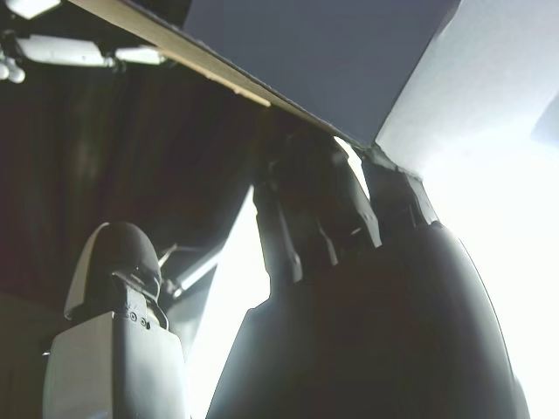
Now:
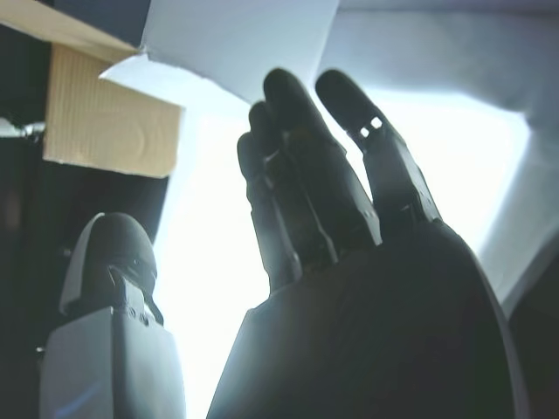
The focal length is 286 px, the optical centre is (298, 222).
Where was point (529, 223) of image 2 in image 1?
out of view
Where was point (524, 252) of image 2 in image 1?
out of view
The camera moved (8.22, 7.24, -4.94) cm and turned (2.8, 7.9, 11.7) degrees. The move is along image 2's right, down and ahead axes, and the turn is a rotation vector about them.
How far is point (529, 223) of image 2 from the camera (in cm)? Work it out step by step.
In image 1: out of view, so can't triangulate
Depth: about 24.4 cm
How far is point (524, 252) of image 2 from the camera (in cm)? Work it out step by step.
In image 1: out of view, so can't triangulate
Depth: about 24.5 cm
